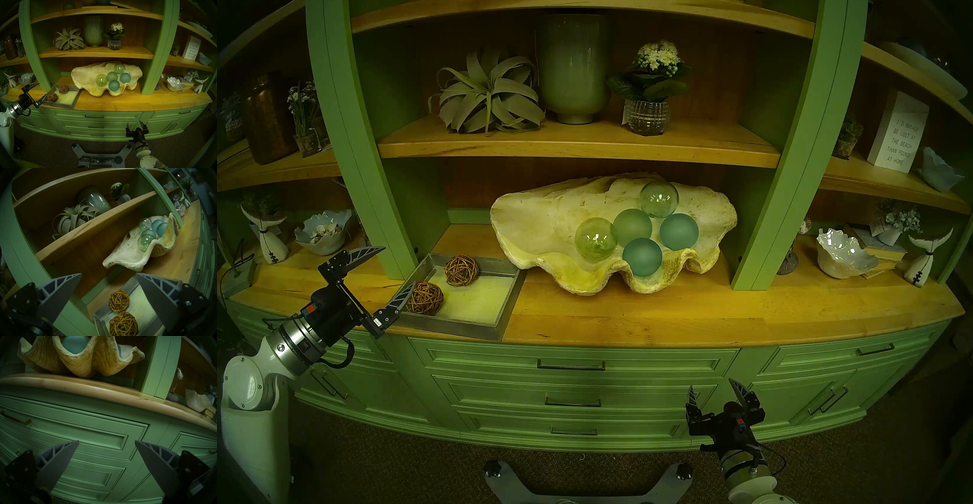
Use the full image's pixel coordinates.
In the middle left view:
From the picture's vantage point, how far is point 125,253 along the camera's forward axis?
1.693 ft

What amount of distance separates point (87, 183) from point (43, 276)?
0.510m

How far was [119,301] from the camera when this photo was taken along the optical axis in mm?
279

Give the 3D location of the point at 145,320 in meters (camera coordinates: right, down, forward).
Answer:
(0.111, 0.201, 0.206)

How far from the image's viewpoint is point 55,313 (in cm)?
6.1

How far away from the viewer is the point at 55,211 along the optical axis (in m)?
0.471

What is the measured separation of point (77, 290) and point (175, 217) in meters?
0.881

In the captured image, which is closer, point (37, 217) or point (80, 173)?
point (80, 173)

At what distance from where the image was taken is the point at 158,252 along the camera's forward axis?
35.8 centimetres

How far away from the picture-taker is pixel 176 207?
84.1cm

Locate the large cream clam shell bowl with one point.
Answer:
(127, 254)

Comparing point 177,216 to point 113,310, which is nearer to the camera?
point 113,310

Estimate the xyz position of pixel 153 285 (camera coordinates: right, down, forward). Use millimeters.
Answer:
(43, 32, 74)

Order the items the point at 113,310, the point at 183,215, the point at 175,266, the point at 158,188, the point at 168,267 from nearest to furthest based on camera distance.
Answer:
1. the point at 113,310
2. the point at 175,266
3. the point at 168,267
4. the point at 158,188
5. the point at 183,215

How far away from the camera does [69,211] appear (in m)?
0.374

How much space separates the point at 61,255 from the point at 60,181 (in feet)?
1.163

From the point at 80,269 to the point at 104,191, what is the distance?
0.630 metres

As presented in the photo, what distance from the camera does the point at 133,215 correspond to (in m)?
0.770
